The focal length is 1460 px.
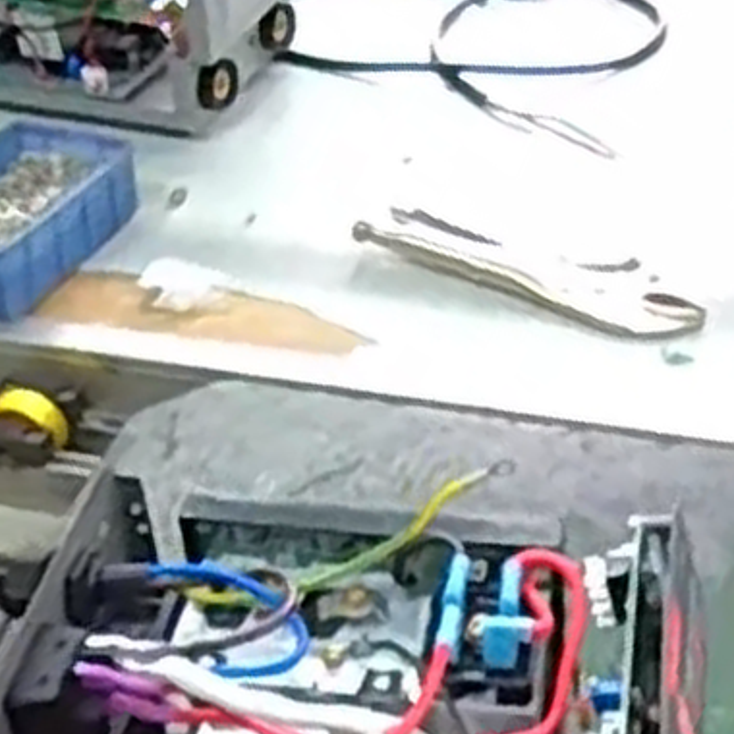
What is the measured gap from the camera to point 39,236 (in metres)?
0.872

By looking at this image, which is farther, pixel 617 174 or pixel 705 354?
pixel 617 174

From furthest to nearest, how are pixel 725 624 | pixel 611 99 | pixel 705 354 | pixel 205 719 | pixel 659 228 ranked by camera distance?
pixel 611 99 → pixel 659 228 → pixel 705 354 → pixel 725 624 → pixel 205 719

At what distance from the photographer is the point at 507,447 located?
0.744 metres

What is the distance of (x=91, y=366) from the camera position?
2.911 feet

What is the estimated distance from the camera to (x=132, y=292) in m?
0.883

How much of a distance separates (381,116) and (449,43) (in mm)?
126

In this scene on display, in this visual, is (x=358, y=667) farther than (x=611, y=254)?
No

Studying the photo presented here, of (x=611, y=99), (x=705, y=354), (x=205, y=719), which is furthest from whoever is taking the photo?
(x=611, y=99)

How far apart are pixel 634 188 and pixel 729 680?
0.390 metres

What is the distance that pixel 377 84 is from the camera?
1.079 m

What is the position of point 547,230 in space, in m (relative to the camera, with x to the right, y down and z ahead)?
(0.111, -0.084, 0.895)

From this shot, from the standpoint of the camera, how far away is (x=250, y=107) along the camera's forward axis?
1051 mm

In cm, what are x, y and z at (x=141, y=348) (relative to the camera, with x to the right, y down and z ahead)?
(-13.2, -1.2, 87.2)

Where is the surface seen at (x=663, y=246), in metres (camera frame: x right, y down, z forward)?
(0.179, -0.073, 0.875)

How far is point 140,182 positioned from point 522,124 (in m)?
0.269

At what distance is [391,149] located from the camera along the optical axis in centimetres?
99.7

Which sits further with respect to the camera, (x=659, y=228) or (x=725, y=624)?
(x=659, y=228)

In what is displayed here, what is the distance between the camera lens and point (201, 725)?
46.0cm

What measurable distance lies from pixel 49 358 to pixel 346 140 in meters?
0.264

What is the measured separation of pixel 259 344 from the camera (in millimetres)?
853

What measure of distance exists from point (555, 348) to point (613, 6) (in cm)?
44.1

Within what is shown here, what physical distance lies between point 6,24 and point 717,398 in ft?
1.953
